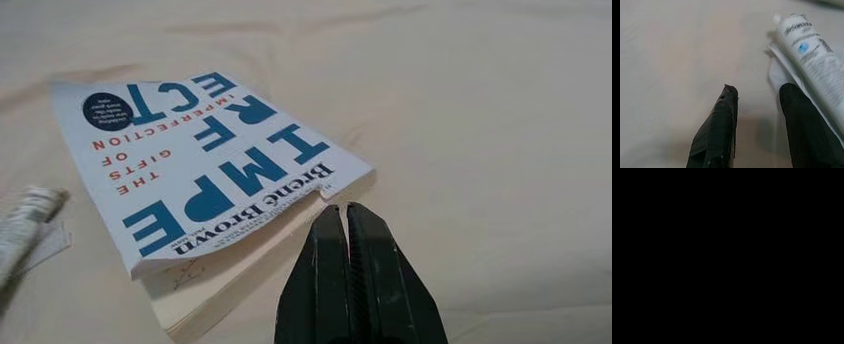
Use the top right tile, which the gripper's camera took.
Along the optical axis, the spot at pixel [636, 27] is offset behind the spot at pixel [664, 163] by 5 cm.
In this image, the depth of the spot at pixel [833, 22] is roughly 12 cm.
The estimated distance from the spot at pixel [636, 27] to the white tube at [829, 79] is 16 cm.
